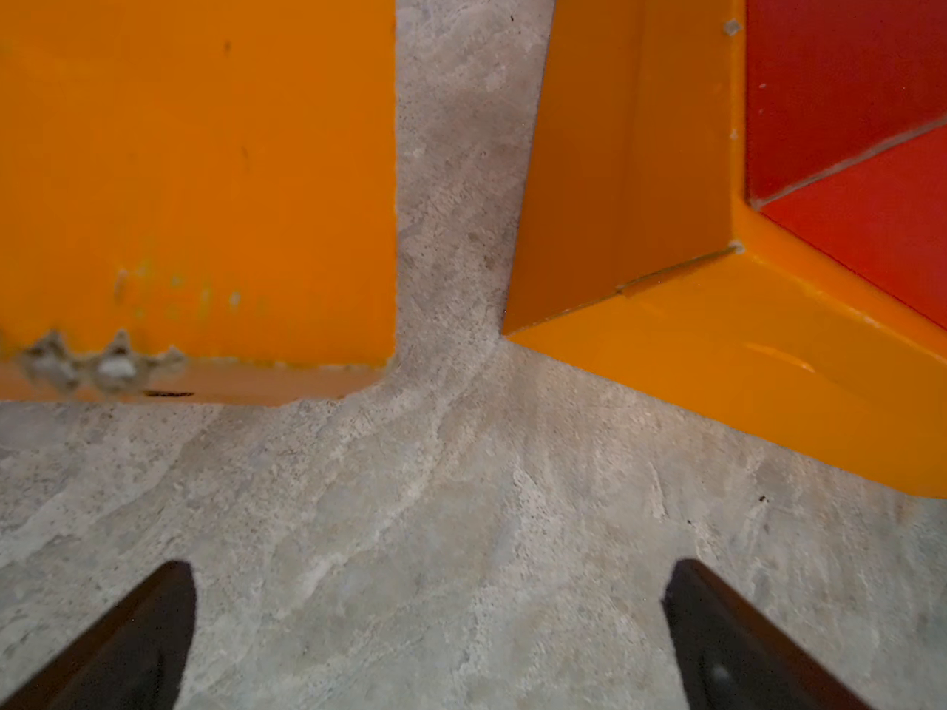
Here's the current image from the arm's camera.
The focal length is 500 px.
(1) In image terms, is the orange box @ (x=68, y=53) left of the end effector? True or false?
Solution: true
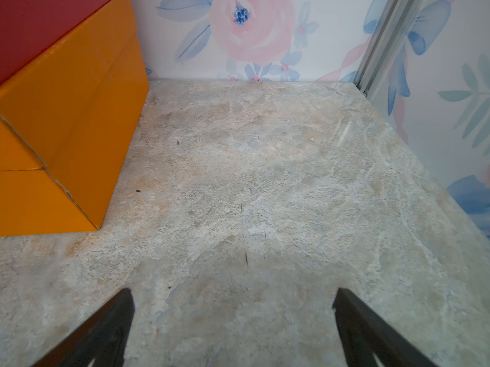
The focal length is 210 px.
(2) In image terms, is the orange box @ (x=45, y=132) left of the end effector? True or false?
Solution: true
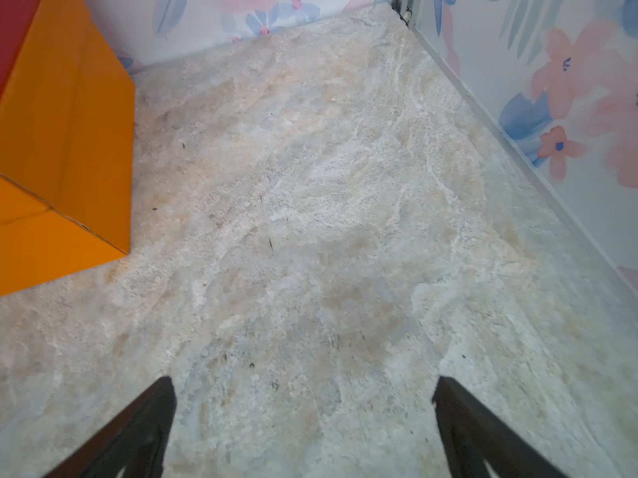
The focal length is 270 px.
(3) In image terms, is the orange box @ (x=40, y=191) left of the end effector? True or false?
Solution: true
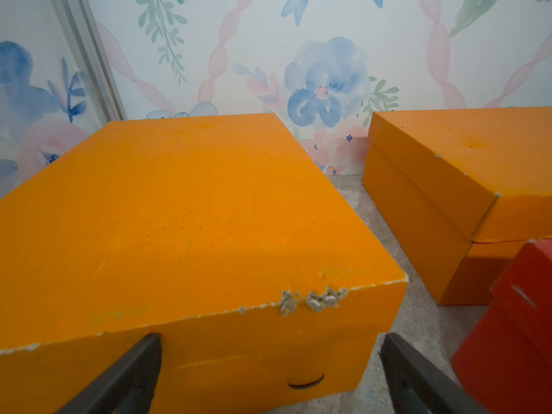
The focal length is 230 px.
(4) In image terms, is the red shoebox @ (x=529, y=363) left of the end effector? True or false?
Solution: false
